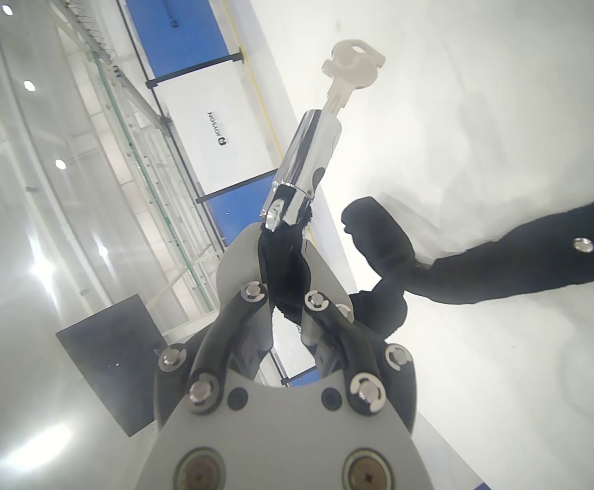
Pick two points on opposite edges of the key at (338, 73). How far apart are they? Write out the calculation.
Physical size ≈ 2.1 cm
Edges: (323, 63), (362, 88)
Apparent size = √((362 - 323)² + (88 - 63)²) = 46 px
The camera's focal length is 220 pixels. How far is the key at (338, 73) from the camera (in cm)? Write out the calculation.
Depth = focal length × physical size / apparent size = 220 × 2.1 / 46 = 10.0 cm
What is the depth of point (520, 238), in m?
0.113
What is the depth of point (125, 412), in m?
2.703
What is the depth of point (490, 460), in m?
0.210
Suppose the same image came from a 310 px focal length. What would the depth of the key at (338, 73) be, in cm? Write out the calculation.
Depth = focal length × physical size / apparent size = 310 × 2.1 / 46 = 14.2 cm
